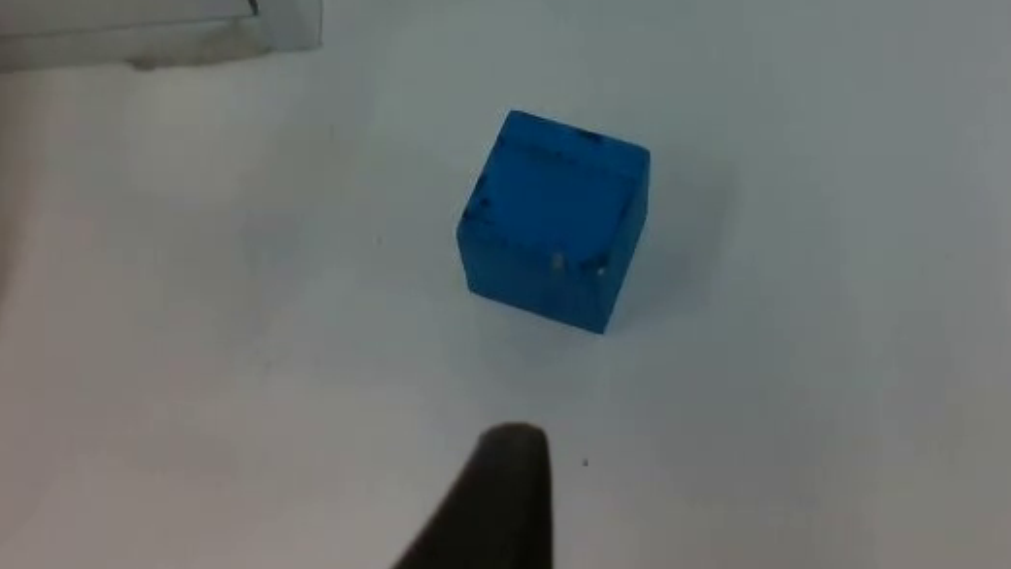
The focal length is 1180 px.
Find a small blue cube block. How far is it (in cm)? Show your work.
Position in the image: (554, 218)
Endpoints: (524, 307), (581, 130)
Size in pixels = sqrt((581 - 524)**2 + (307 - 130)**2) = 186 px
Actual size ~ 6.4 cm
Depth = focal length * actual size / size in pixels = 1180 * 6.4 / 186 = 40.6 cm
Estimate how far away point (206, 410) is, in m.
0.396
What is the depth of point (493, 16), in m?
0.478
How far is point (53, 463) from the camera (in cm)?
38.8
